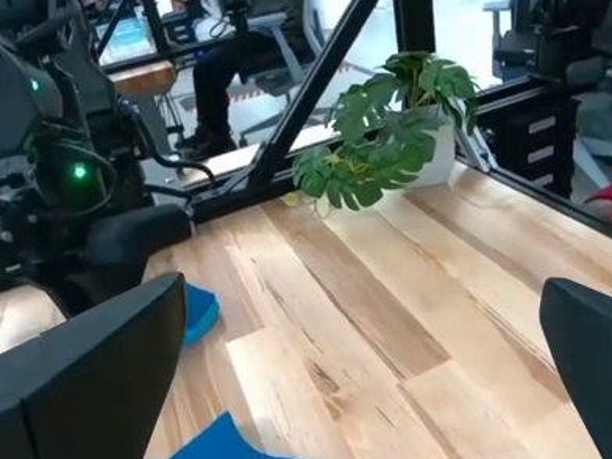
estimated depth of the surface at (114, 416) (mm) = 79
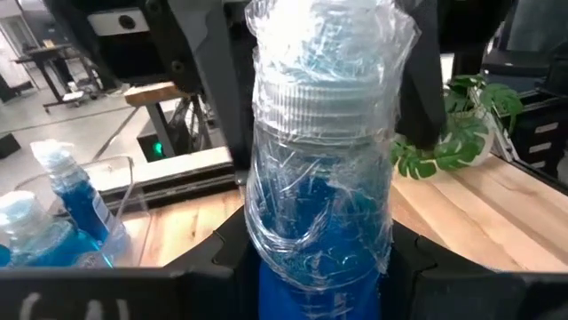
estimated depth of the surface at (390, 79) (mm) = 61
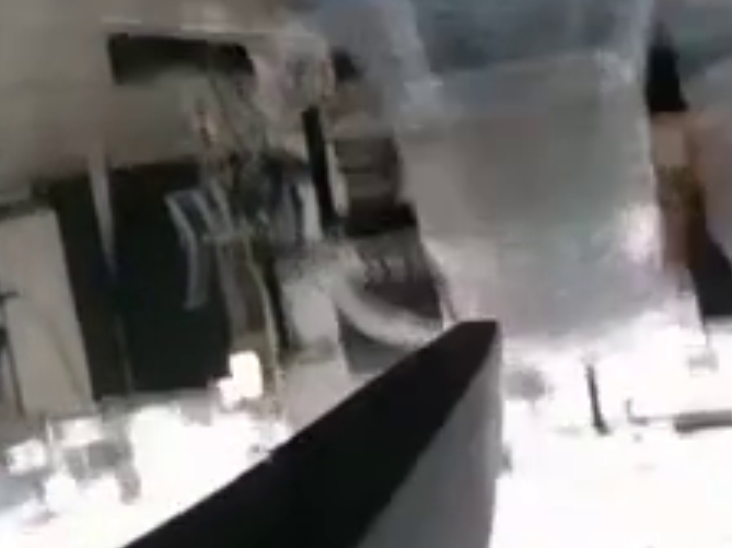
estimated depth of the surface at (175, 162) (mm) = 5294
